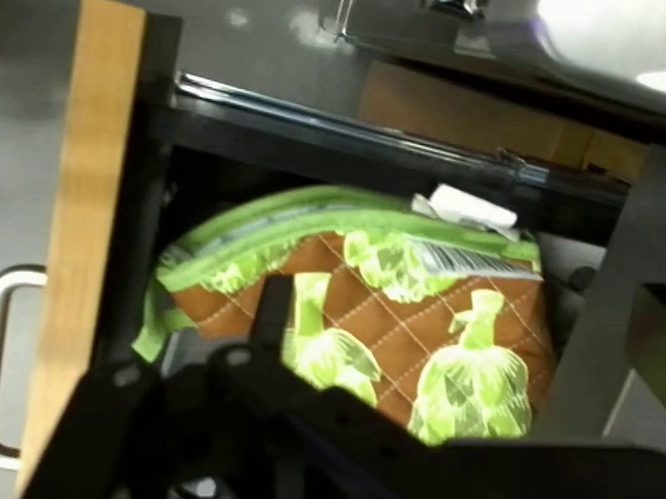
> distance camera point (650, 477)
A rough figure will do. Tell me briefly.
The range from the camera to point (650, 477) is 90 millimetres.
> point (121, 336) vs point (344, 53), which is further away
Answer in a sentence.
Comparing point (344, 53) and point (121, 336), the more distant object is point (344, 53).
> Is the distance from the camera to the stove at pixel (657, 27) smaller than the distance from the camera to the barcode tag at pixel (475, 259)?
yes
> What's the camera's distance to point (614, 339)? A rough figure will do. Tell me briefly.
Along the camera's viewing axis, point (614, 339) is 207 millimetres out.
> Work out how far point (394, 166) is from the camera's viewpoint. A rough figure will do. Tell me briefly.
The camera depth at point (394, 166) is 251 millimetres.
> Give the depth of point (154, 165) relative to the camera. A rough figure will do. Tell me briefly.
The range from the camera to point (154, 165) is 235 millimetres.
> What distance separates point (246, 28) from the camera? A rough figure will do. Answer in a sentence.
As far as I can tell, point (246, 28) is 1003 millimetres from the camera.
